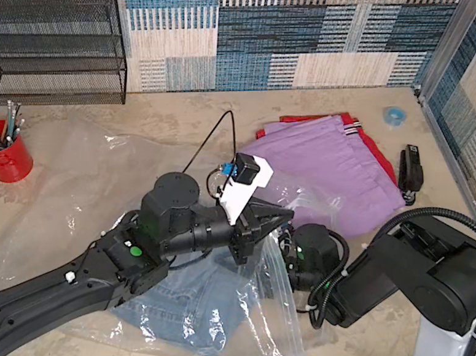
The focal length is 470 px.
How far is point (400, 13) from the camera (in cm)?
109.0
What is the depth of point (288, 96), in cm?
123.5
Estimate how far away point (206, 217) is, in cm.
62.7
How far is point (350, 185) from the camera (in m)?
0.989
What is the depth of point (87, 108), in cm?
121.5
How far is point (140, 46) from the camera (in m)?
1.152
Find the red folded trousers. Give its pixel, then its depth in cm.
(349, 122), 111.2 cm
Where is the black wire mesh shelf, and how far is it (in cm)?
(37, 34), 111.8 cm
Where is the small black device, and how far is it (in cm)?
(409, 181), 100.1 cm
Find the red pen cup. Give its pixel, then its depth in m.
(10, 162), 1.015 m
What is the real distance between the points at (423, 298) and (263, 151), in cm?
55.9
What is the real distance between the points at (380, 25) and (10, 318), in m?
1.022
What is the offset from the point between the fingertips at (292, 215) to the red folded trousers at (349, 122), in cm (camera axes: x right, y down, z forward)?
23.6, -15.4, 43.4
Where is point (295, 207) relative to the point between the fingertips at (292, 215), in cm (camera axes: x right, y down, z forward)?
0.4, -1.3, -0.1
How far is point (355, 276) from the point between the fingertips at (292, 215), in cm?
12.2
